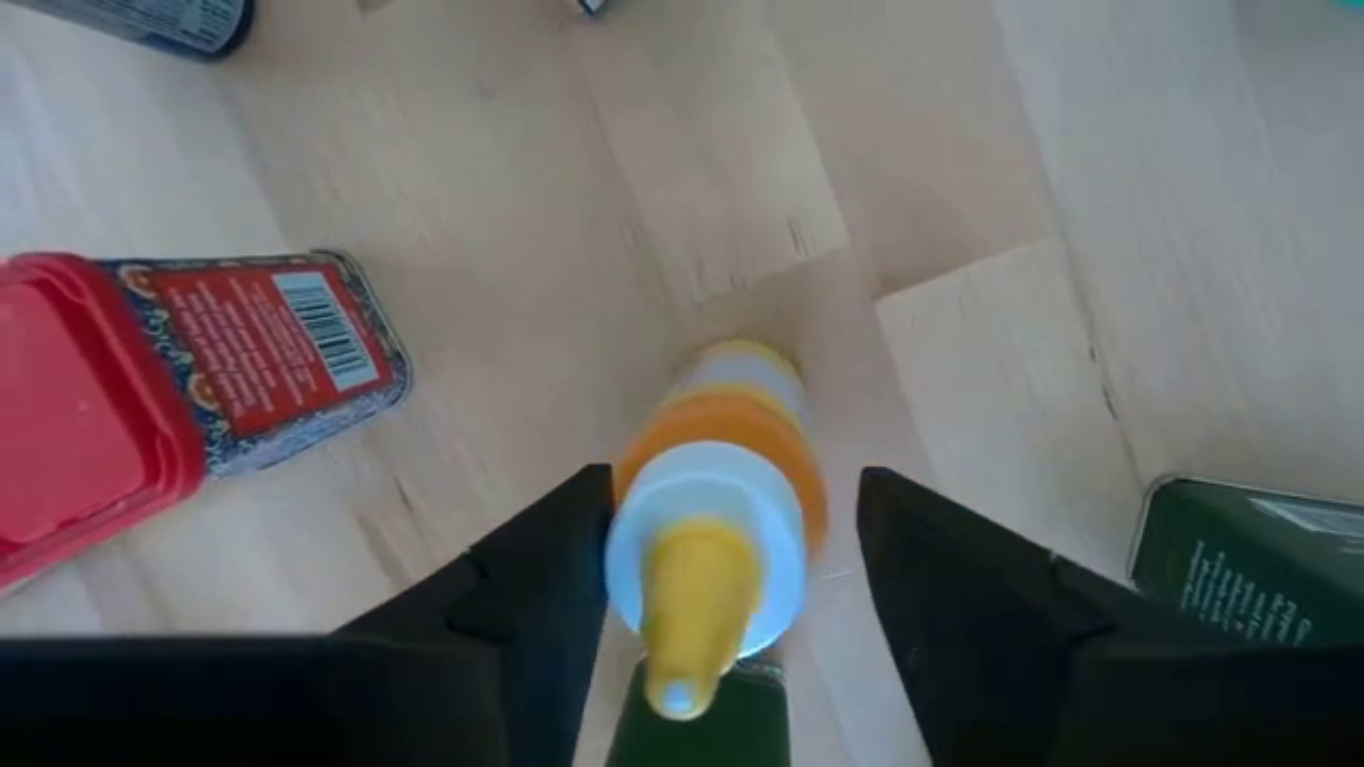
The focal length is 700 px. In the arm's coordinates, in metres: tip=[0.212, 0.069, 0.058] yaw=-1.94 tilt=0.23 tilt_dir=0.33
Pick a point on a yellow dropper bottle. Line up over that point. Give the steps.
Yellow dropper bottle: pixel (710, 531)
Going straight down, the gripper lands at: (746, 496)
Error right in the picture ≈ -0.003 m
Error up in the picture ≈ 0.004 m
Picture right, in the arm's axes = (cos(yaw), sin(yaw)) = (cos(-1.94), sin(-1.94)) = (-0.361, -0.933)
Picture up, in the arm's axes = (-sin(yaw), cos(yaw)) = (0.933, -0.361)
Move = error right × picture right + error up × picture up = -0.003 × (-0.361, -0.933) + 0.004 × (0.933, -0.361) = (0.005, 0.001) m
New position = tip + move = (0.212, 0.069) + (0.005, 0.001) = (0.217, 0.070) m
Length of the move = √(0.005² + 0.001²) = 0.005 m
Already lined up (within 0.02 m)? 0.005 < 0.02, so yes
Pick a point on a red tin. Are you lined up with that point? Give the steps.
Red tin: pixel (173, 384)
Going straight down, the gripper lands at: (746, 496)
Error right in the picture ≈ -0.099 m
Error up in the picture ≈ 0.014 m
Picture right, in the arm's axes = (cos(yaw), sin(yaw)) = (cos(-1.94), sin(-1.94)) = (-0.361, -0.933)
Picture up, in the arm's axes = (-sin(yaw), cos(yaw)) = (0.933, -0.361)
Move = error right × picture right + error up × picture up = -0.099 × (-0.361, -0.933) + 0.014 × (0.933, -0.361) = (0.049, 0.087) m
New position = tip + move = (0.212, 0.069) + (0.049, 0.087) = (0.261, 0.156) m
Length of the move = √(0.049² + 0.087²) = 0.100 m
Lined up (within 0.02 m)? 0.100 ≥ 0.02, so no
